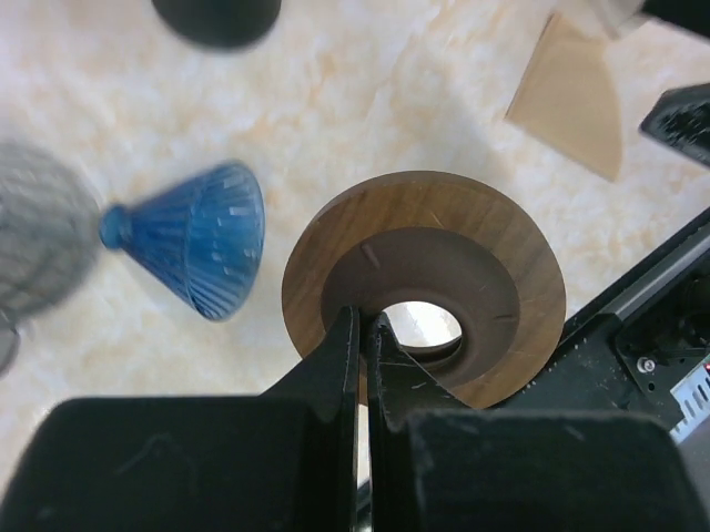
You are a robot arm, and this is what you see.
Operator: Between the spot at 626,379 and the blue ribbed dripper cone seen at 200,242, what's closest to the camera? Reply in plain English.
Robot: The blue ribbed dripper cone seen at 200,242, I think.
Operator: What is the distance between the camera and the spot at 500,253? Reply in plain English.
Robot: The depth is 5.3 inches.
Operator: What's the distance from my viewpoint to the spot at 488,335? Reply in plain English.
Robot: Approximately 5.7 inches.
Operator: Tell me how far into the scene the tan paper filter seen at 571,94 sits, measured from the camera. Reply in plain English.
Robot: Somewhere near 14.9 inches.
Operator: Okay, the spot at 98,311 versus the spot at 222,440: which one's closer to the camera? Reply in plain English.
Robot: That's the spot at 222,440.
